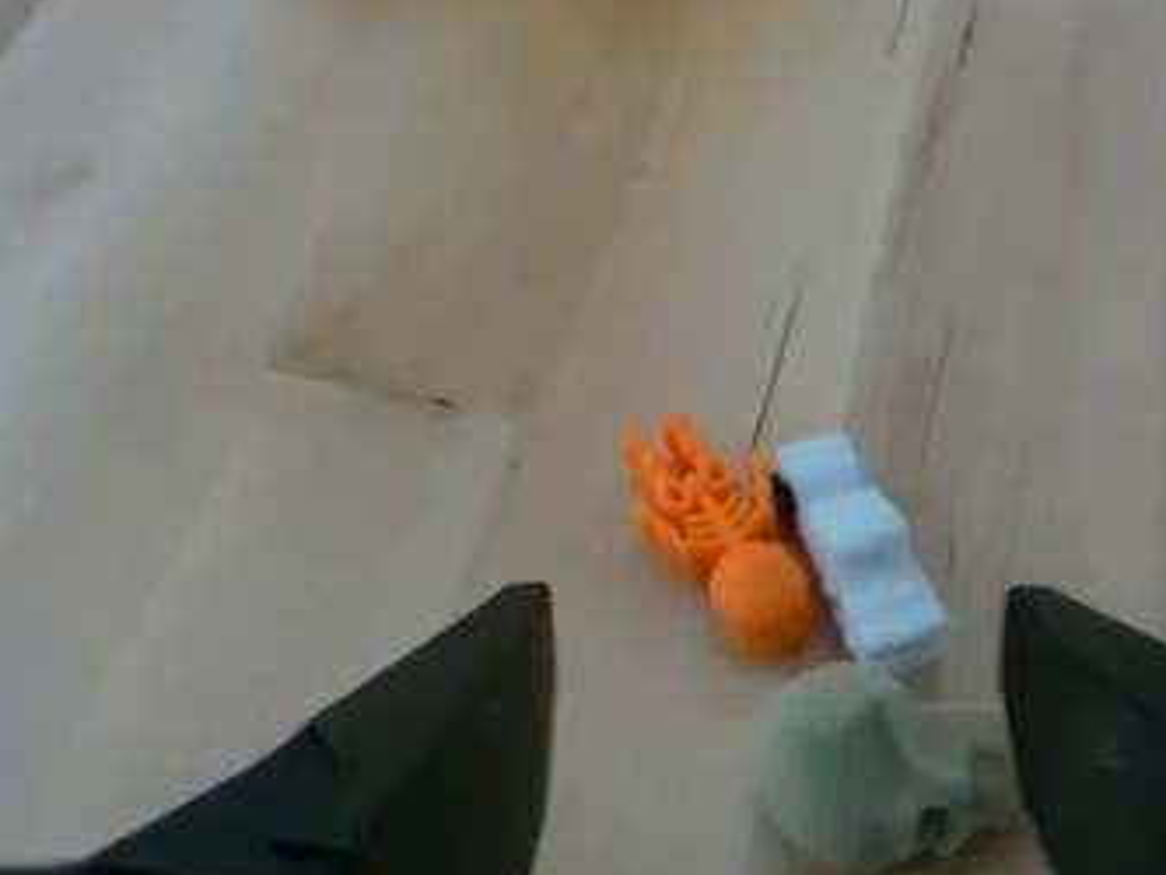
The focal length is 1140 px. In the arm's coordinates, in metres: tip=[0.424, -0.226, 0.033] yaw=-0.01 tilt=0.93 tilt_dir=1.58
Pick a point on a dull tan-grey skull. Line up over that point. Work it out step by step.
Dull tan-grey skull: at (873, 771)
Where the gripper would land: (774, 717)
Offset right in the picture ~ 0.011 m
Offset up in the picture ~ -0.006 m
Picture right, in the arm's axes = (cos(yaw), sin(yaw)) = (cos(-0.01), sin(-0.01)) = (1.000, -0.010)
Picture up, in the arm's axes = (-sin(yaw), cos(yaw)) = (0.010, 1.000)
Move = offset right * picture right + offset up * picture up = 0.011 * (1.000, -0.010) + (-0.006) * (0.010, 1.000) = (0.011, -0.006) m
Target = tip + move = (0.424, -0.226) + (0.011, -0.006) = (0.435, -0.232) m
Length of the move = sqrt(0.011**2 + (-0.006)**2) = 0.013 m
Lined up before moving (within 0.02 m)? 0.013 < 0.02, so yes
